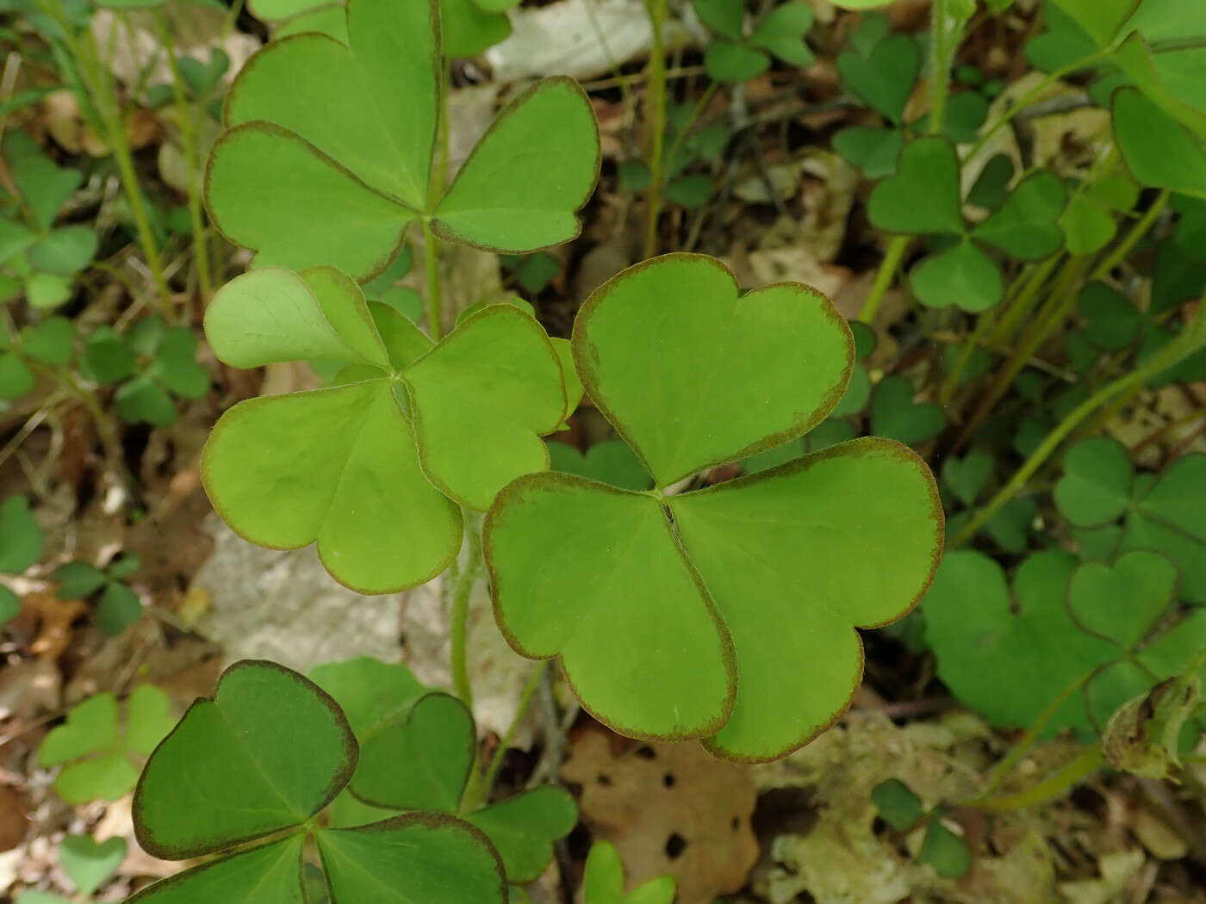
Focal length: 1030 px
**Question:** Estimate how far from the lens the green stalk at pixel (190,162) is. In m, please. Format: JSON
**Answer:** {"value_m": 0.237}

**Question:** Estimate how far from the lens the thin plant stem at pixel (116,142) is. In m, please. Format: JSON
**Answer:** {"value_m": 0.231}

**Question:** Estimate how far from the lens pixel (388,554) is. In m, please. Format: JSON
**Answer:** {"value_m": 0.136}

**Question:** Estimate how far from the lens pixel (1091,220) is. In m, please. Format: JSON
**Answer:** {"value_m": 0.187}

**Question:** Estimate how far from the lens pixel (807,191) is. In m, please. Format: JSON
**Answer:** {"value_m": 0.277}

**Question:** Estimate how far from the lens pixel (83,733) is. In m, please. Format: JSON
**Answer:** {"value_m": 0.221}

